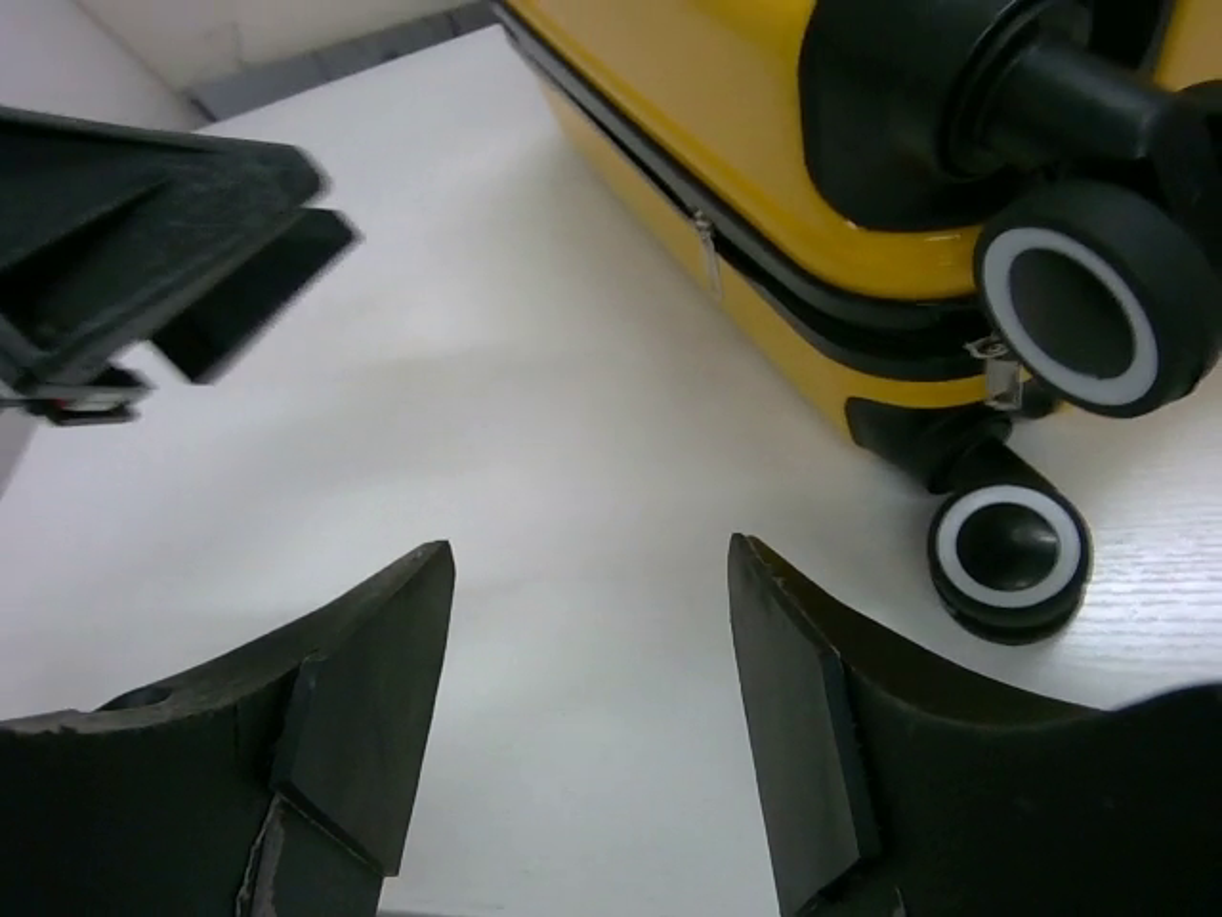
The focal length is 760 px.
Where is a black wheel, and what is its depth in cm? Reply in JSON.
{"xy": [1100, 295], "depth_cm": 14.9}
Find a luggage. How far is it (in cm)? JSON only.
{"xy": [948, 205], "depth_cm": 19.7}
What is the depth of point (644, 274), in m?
0.443
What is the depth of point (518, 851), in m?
0.316
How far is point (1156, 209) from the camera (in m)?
0.139
